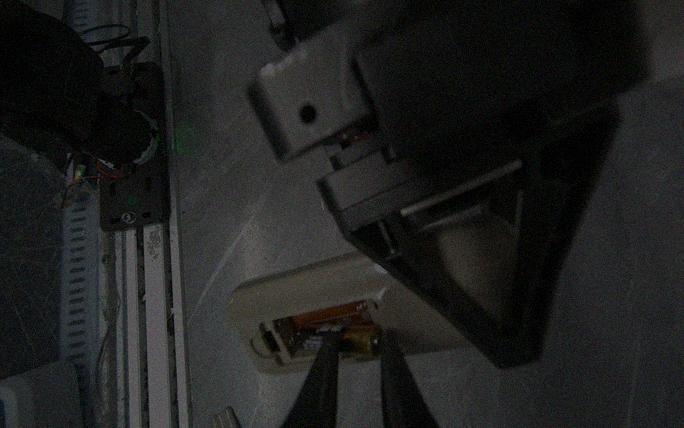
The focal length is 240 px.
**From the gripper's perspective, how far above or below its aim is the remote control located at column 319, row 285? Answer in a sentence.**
From the hand camera's perspective, the remote control located at column 319, row 285 is offset from the gripper centerline by 1.6 cm up.

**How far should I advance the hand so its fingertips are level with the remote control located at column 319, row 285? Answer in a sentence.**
The approach depth from the fingertips to the remote control located at column 319, row 285 is about 1.3 cm.

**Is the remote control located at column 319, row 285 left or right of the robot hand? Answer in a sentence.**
The remote control located at column 319, row 285 lies to the gripper's left.

